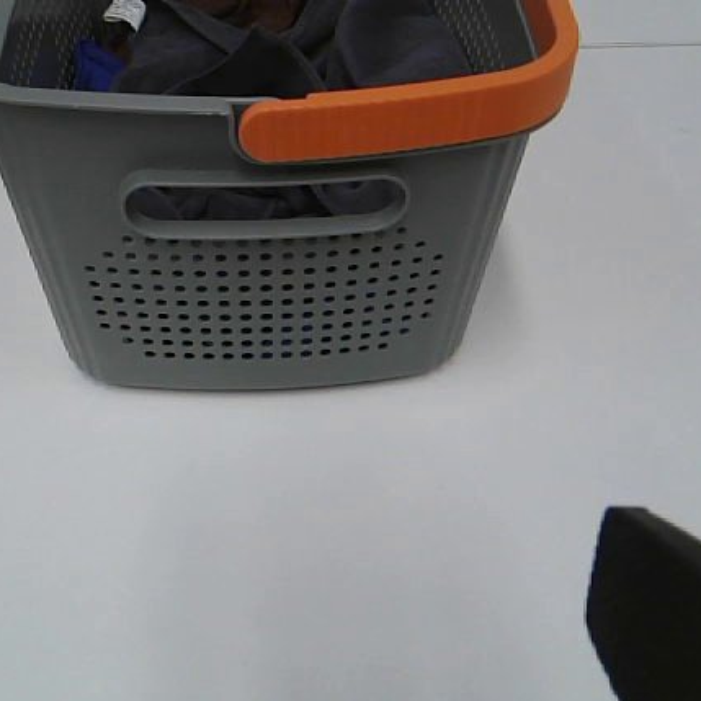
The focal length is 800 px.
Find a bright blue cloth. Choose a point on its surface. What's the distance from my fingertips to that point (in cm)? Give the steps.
Where the fingertips would meet: pixel (274, 568), depth ≈ 12.1 cm
Bright blue cloth: pixel (98, 66), depth ≈ 54.0 cm
Forward = object depth − fingertip depth = 54.0 − 12.1 = 41.9 cm
Right of the fingertips ≈ -11.7 cm
Down from the fingertips ≈ -22.5 cm
Total distance = √(forward² + right² + down²) = √(41.9² + (-11.7)² + (-22.5)²) = 49.0 cm
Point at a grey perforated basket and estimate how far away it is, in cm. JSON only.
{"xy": [352, 298], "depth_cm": 39.4}
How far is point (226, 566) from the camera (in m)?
0.388
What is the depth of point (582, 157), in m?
0.598
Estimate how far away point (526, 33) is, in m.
0.379
